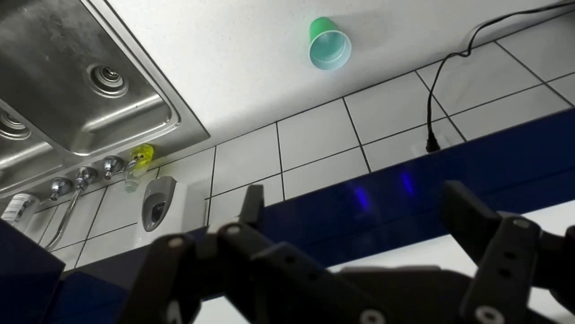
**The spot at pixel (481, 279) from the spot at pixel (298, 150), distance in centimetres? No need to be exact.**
78 cm

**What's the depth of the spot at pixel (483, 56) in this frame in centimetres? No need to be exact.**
82 cm

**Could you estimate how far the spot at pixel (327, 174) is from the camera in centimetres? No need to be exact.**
77 cm

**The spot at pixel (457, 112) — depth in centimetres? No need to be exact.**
75 cm

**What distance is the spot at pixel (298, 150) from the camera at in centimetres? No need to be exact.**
85 cm

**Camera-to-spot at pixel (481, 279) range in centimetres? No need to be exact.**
8 cm

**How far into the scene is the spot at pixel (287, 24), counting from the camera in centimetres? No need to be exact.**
76 cm

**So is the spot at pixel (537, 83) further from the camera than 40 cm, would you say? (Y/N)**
Y

